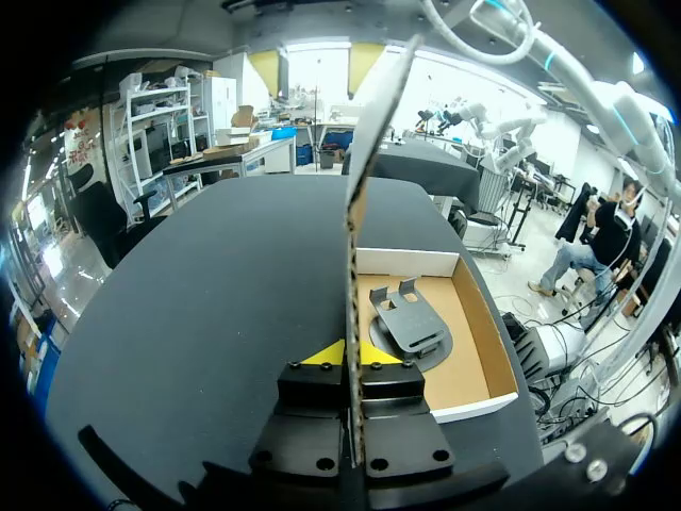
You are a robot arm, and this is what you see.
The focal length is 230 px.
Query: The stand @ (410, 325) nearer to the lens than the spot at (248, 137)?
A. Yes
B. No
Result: A. Yes
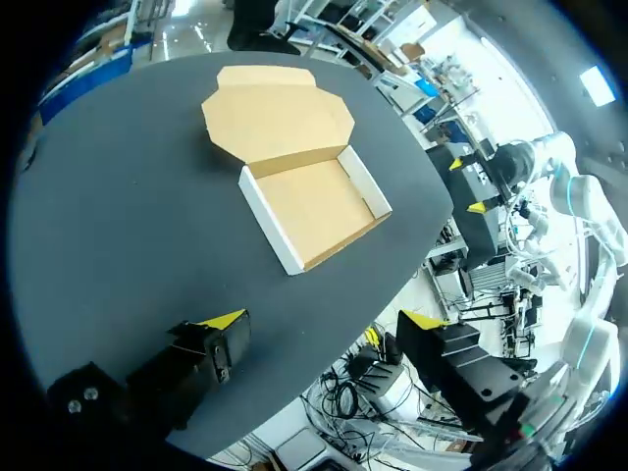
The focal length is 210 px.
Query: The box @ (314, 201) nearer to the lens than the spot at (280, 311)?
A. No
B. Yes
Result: A. No
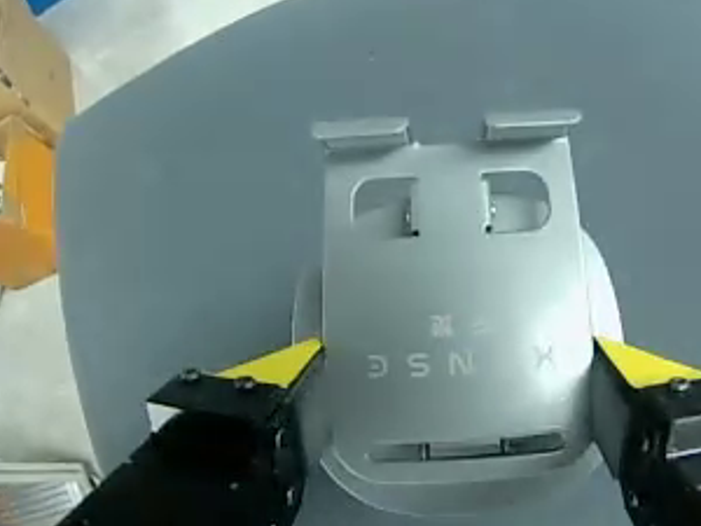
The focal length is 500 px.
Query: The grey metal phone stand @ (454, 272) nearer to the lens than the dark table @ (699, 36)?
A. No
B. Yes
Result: B. Yes
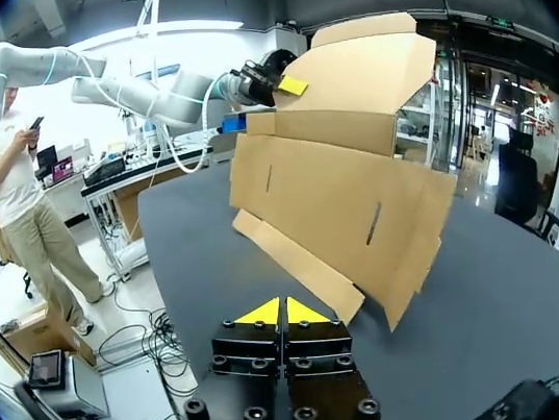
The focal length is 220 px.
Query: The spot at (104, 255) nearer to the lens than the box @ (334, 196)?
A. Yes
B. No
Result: B. No
